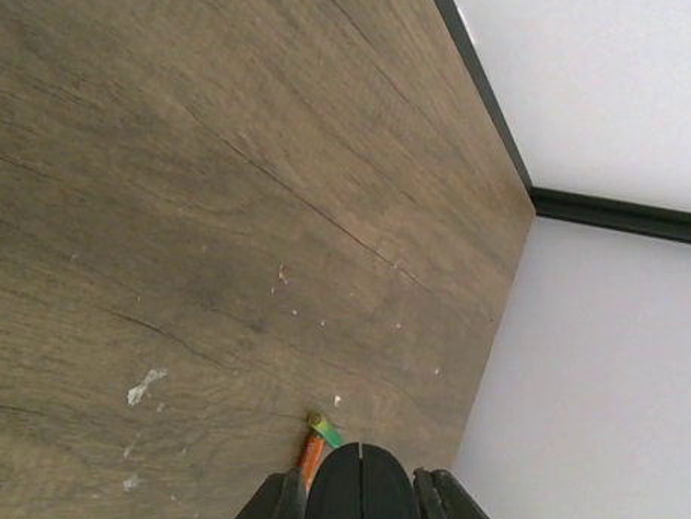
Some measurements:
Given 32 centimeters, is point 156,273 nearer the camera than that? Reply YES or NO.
YES
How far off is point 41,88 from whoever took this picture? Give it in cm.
19.7 centimeters
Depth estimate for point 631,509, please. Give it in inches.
24.2 inches
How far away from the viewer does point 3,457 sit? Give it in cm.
21.1 centimeters
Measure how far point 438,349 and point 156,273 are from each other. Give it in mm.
348 millimeters
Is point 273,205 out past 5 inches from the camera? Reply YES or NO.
YES
